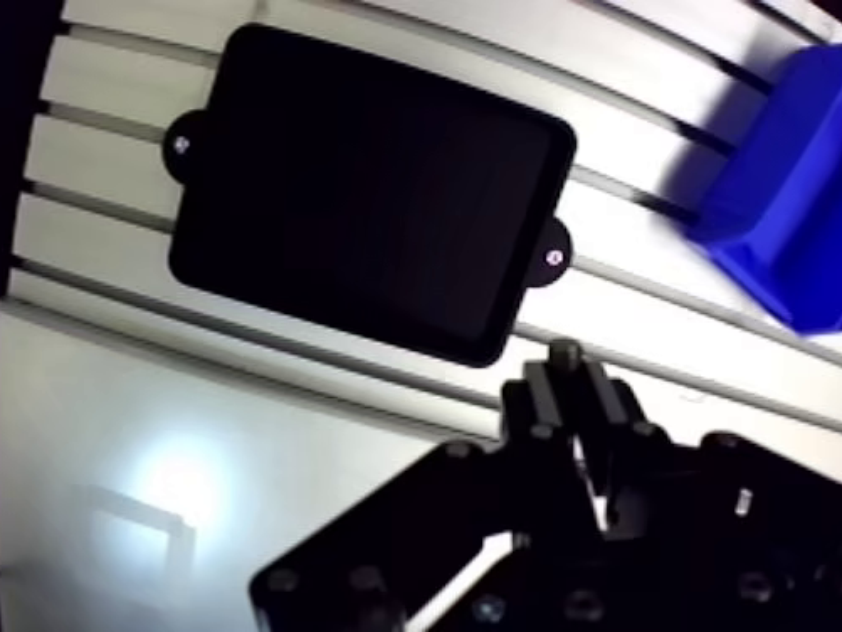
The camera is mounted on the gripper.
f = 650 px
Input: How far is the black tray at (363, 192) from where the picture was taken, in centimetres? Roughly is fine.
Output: 34 cm.
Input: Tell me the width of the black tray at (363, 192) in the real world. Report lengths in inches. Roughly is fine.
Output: 6 in.
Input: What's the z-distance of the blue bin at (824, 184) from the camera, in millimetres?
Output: 380 mm.
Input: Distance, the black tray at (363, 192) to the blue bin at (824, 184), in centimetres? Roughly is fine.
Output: 31 cm.
